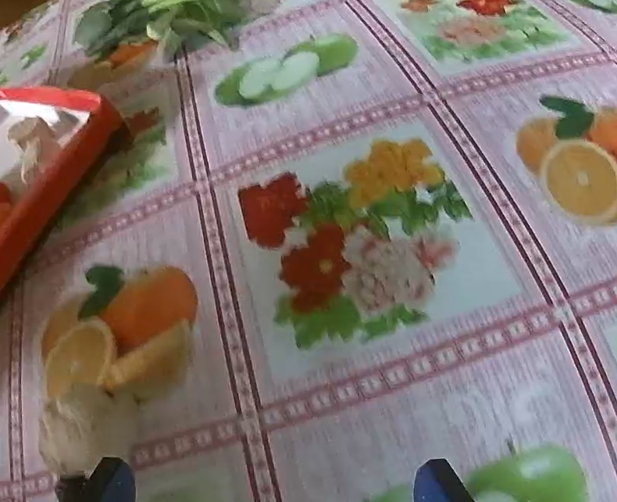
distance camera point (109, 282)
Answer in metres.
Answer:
The depth is 0.216 metres.
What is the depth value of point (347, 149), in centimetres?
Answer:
The depth is 21.9 centimetres.
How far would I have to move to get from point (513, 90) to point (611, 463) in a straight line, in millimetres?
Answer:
Roughly 174 millimetres in a straight line.
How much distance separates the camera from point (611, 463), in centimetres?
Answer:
Looks like 12.3 centimetres.
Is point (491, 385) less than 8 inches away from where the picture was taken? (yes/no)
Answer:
Yes
